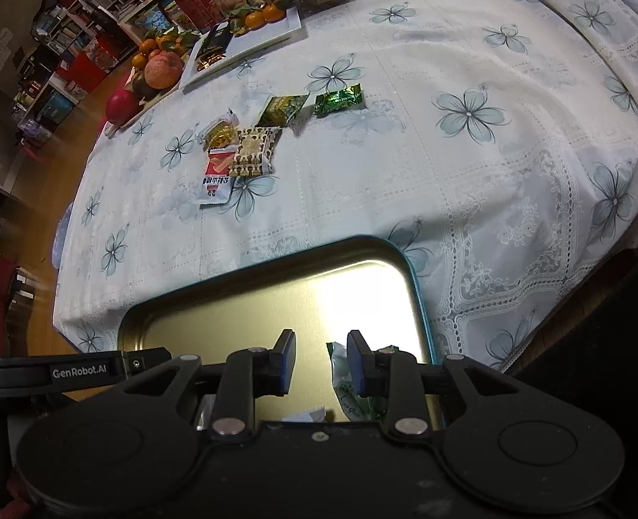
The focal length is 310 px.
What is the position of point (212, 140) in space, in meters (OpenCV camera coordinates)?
(-0.137, -0.152, 0.362)

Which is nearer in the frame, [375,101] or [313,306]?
[313,306]

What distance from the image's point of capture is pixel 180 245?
0.342 metres

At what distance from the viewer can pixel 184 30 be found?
583 mm

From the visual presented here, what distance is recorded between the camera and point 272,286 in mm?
271

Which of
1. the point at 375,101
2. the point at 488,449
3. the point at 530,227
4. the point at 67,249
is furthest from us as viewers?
the point at 67,249

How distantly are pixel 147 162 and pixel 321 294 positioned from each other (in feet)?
1.293

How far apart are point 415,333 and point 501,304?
0.258ft

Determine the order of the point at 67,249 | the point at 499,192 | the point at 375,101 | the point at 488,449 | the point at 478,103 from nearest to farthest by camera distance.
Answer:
the point at 488,449 < the point at 499,192 < the point at 478,103 < the point at 375,101 < the point at 67,249

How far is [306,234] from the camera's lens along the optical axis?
283 millimetres

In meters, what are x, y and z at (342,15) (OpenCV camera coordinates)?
(0.038, -0.411, 0.406)

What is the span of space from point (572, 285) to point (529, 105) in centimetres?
18.5

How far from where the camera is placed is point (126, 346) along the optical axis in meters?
0.292

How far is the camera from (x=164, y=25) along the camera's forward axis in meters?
1.663

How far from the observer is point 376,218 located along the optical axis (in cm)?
26.5

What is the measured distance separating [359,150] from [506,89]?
0.182m

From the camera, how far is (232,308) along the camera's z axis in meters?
0.280

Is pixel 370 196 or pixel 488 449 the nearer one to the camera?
pixel 488 449

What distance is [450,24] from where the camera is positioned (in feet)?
1.043

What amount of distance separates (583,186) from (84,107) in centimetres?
329.6

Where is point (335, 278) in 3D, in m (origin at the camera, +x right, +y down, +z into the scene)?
(0.014, 0.016, 0.254)

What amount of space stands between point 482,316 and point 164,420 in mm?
238

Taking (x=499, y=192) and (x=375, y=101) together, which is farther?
(x=375, y=101)
